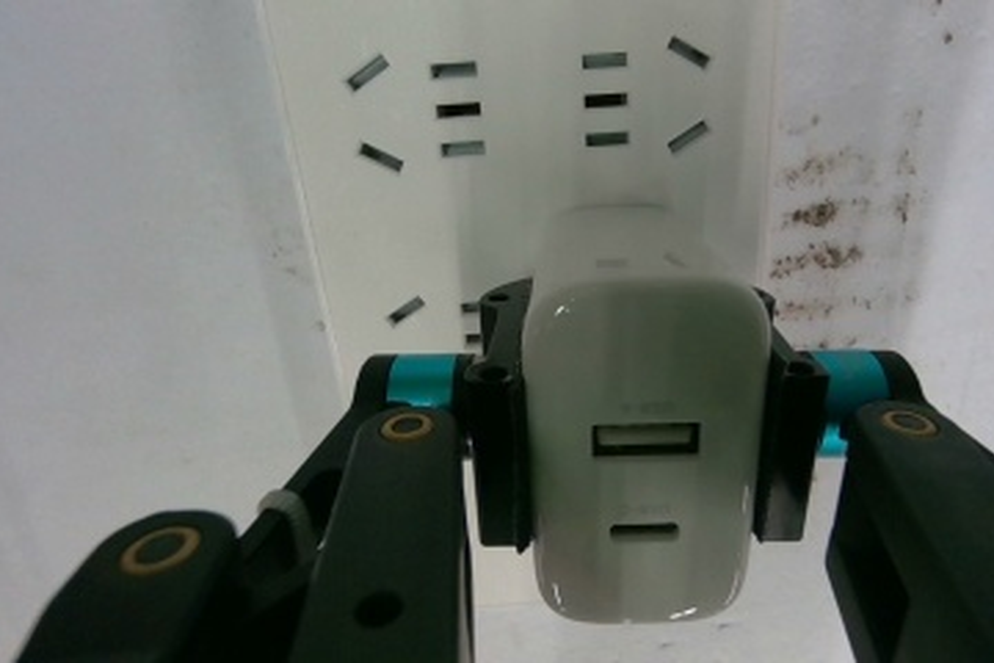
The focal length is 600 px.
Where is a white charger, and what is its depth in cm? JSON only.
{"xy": [647, 327], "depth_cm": 7.6}
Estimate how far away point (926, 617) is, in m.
0.06
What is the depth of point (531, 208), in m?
0.11
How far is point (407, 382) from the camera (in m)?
0.09
